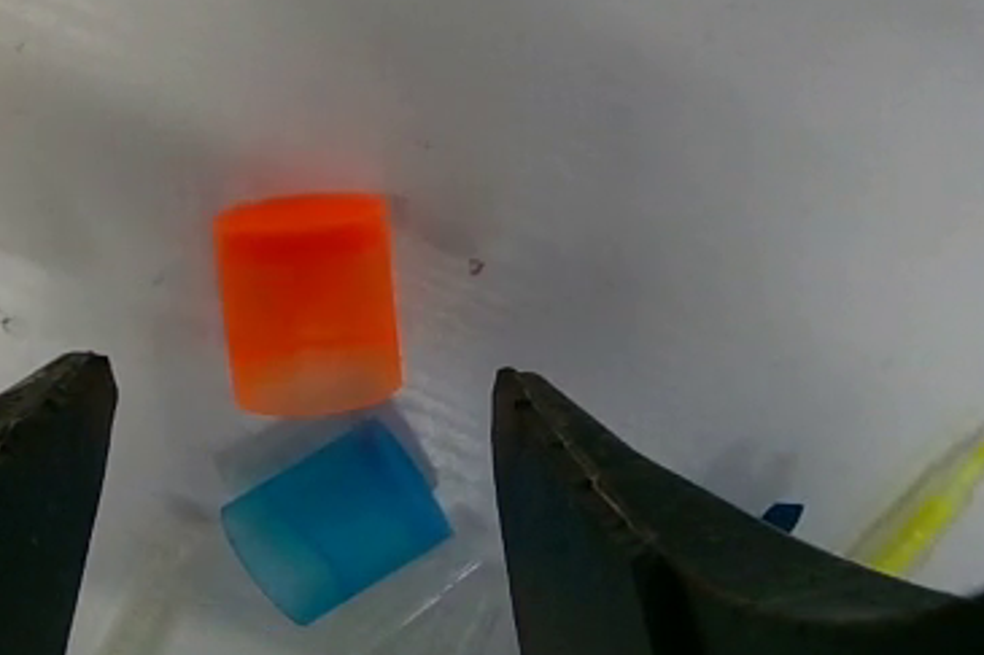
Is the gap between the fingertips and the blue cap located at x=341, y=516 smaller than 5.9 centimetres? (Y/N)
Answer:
Y
